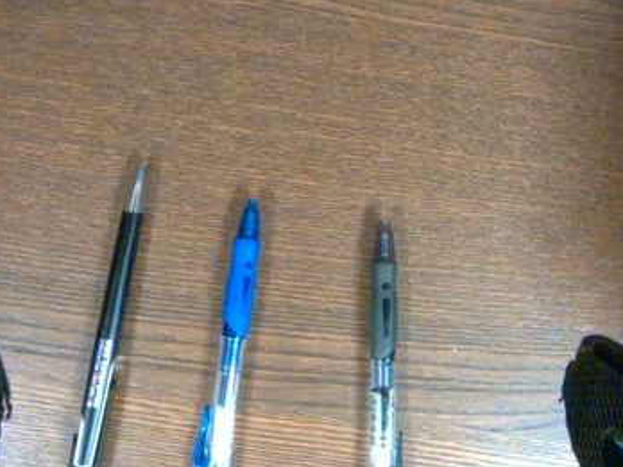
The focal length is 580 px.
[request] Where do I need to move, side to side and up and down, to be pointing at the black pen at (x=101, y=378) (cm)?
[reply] The offset is 8.1 cm left and 11.4 cm down.
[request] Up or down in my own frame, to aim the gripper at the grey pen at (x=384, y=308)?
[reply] For pointing at the grey pen at (x=384, y=308), the required vertical shift in gripper coordinates is down.
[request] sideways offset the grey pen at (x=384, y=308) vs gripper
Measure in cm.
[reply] Probably 3.8 cm right.
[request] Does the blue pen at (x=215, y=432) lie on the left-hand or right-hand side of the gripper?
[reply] The blue pen at (x=215, y=432)? left.
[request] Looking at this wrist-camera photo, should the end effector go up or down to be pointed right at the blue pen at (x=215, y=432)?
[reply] Down from the camera's view.
